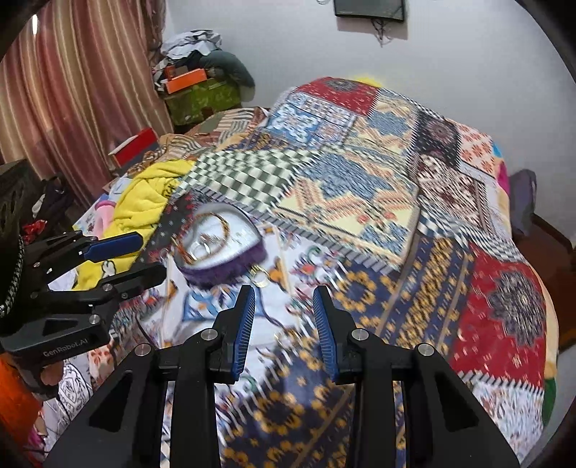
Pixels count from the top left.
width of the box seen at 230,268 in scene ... 97 millimeters
